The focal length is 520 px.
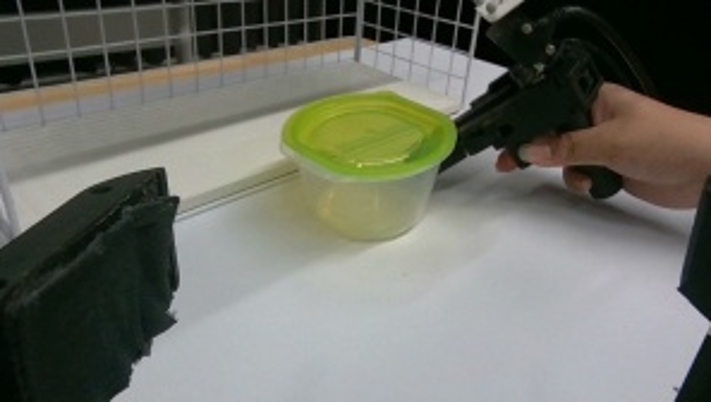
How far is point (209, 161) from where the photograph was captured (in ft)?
1.232

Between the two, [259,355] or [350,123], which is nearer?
[259,355]

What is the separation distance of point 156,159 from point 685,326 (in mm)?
350

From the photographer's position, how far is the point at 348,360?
25.0cm

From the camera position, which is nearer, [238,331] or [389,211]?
[238,331]

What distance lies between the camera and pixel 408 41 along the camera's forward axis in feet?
2.497

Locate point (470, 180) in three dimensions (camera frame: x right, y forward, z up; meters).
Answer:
(0.092, 0.411, 0.016)

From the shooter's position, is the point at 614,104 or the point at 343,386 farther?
the point at 614,104

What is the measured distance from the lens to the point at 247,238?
1.071 ft

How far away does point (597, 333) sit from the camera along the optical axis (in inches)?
10.87

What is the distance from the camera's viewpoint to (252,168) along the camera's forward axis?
0.372 metres

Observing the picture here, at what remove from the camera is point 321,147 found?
0.336 meters

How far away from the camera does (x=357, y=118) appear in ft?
1.167

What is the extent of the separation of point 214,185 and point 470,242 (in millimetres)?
173

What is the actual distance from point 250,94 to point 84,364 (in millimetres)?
445

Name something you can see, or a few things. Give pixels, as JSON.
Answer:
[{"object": "tub", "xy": [367, 161]}]

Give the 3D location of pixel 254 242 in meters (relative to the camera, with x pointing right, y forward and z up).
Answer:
(-0.061, 0.322, -0.025)

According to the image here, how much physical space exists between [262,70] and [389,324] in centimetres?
40.3
